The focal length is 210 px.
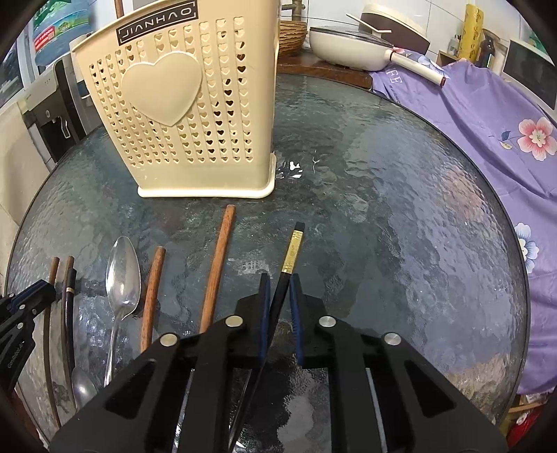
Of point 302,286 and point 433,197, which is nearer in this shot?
point 302,286

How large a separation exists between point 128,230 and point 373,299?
7.95 inches

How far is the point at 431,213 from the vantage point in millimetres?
173

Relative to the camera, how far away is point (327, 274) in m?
0.14

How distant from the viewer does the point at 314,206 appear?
17.2cm

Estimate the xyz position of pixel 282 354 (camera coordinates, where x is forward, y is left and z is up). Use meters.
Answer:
(0.107, -0.002, -0.074)

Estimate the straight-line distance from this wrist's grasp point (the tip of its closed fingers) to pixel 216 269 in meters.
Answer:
0.04

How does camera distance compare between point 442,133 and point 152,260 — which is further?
point 442,133

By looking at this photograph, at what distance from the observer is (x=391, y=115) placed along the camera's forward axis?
30.5 cm

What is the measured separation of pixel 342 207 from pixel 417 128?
26.9 centimetres

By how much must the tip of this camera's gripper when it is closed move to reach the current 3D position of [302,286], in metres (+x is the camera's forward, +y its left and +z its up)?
(0.004, -0.014, -0.003)

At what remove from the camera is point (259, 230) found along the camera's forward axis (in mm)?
158

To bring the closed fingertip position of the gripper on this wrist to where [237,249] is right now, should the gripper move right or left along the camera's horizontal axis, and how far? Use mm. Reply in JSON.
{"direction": "left", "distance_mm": 30}

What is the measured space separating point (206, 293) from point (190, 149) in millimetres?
99

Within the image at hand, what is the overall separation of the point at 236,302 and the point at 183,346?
6.2 cm

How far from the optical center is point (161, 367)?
49mm

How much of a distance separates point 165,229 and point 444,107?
0.72 metres

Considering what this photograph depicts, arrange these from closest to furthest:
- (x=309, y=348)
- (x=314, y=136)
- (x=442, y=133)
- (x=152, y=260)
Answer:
(x=309, y=348), (x=152, y=260), (x=314, y=136), (x=442, y=133)

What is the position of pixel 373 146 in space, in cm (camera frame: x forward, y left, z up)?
(23.4, -11.8, 9.7)

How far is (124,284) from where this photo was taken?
10.9 centimetres

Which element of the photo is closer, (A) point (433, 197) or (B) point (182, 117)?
(B) point (182, 117)

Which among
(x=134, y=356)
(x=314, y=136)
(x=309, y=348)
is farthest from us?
(x=314, y=136)

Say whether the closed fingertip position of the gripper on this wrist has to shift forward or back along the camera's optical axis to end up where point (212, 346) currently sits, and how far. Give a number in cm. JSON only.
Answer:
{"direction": "back", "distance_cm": 6.5}

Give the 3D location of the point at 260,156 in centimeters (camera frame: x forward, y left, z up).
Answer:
(14.5, 1.3, 4.8)

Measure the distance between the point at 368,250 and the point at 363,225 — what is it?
0.02 meters

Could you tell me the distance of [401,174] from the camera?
0.20 meters

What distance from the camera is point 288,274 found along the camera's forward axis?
0.438 feet
